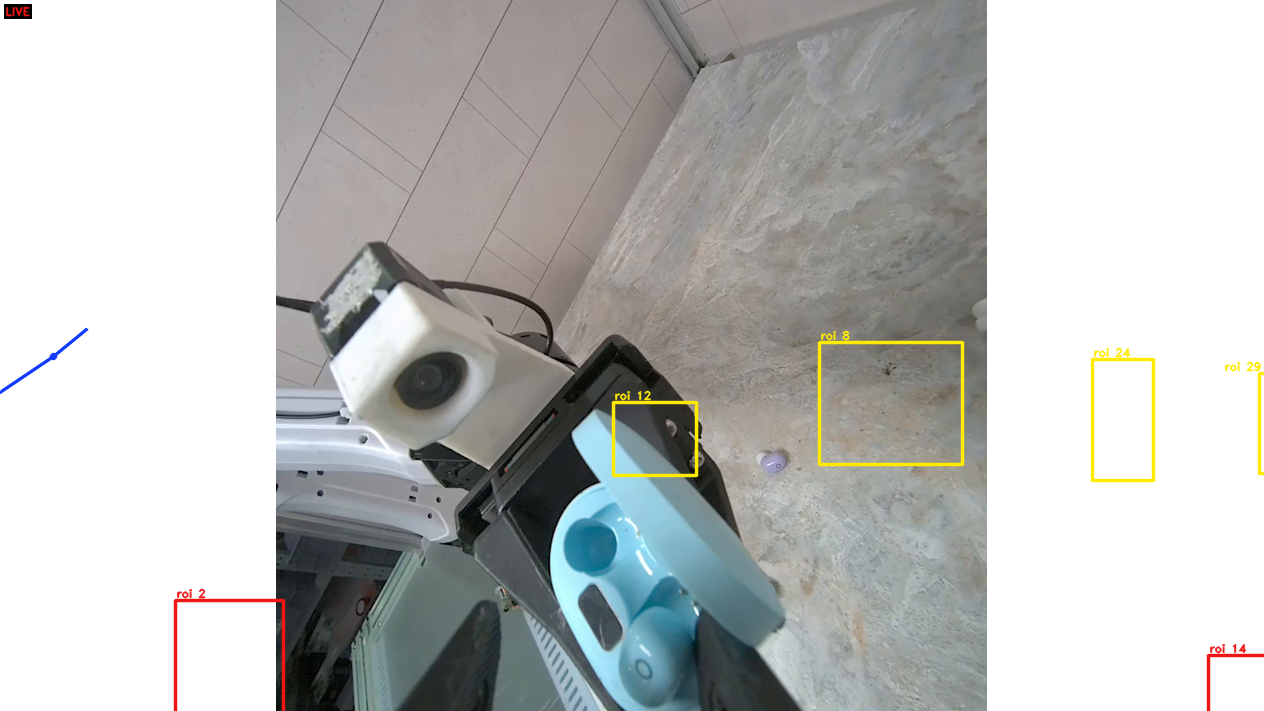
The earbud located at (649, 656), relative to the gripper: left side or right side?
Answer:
Right
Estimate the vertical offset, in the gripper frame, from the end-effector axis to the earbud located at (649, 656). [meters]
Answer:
0.006 m down
